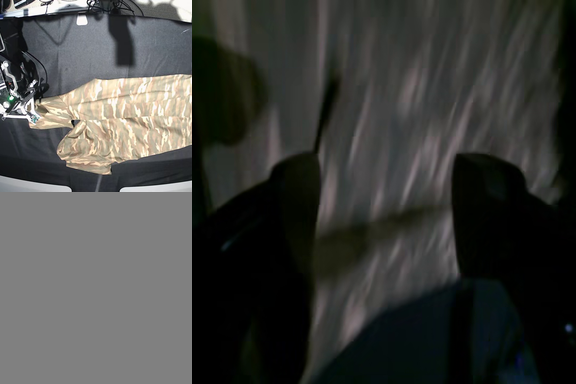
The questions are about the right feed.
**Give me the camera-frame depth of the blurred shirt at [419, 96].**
Around 25.4 cm.

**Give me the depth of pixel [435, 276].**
Around 28.7 cm.

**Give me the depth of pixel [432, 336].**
Around 28.9 cm.

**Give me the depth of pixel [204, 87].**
Around 14.5 cm.

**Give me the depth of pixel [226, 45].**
Around 15.0 cm.

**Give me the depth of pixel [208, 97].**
Around 14.7 cm.

